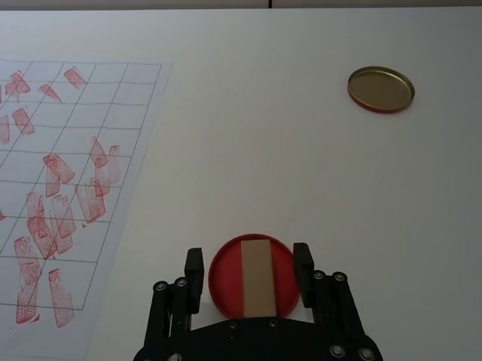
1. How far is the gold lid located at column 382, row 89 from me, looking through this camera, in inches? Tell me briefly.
Approximately 11.7 inches.
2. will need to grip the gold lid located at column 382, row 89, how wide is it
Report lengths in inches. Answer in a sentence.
It measures about 2.6 inches.
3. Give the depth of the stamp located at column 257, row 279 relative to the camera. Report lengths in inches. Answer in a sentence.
The depth is 7.5 inches.
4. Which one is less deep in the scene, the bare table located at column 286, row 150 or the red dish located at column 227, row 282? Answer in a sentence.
The red dish is nearer the lens.
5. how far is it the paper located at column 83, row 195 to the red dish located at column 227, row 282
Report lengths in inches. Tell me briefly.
Roughly 5.7 inches.
